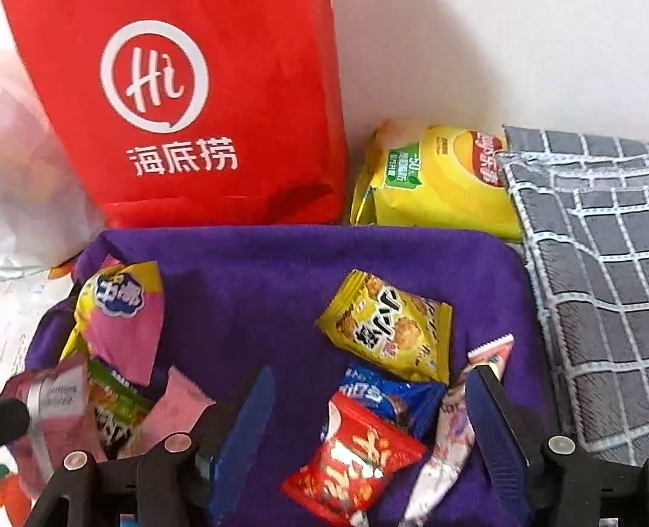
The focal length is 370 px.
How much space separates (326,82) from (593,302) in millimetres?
209

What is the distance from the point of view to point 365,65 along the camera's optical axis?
0.291 m

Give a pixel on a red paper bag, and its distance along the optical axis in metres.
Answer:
[194,94], 0.207 metres

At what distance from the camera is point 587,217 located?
23.4 centimetres

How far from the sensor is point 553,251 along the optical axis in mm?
192

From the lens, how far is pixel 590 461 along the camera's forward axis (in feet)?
0.186

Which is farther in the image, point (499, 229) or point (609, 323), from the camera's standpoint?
point (499, 229)

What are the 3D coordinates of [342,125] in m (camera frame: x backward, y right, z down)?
(-0.310, 0.013, -0.121)

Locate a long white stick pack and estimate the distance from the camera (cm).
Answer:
(440, 462), 15.6 cm

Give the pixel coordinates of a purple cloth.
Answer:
[267,299]

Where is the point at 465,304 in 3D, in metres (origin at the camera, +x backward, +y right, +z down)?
(-0.226, 0.091, 0.026)

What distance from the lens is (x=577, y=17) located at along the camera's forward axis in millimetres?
212

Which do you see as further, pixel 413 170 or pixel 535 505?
pixel 413 170

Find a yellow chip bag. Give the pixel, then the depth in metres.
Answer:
[434, 179], 0.269 metres

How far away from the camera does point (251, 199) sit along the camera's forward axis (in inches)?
10.61

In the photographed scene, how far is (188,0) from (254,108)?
0.267 feet

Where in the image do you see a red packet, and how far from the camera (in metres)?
[356,468], 0.161 metres

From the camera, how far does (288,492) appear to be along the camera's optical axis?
18.0 cm

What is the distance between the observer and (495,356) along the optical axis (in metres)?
0.186

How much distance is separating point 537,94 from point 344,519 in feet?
1.211

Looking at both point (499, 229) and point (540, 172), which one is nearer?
point (540, 172)

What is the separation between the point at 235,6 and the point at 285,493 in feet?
0.877
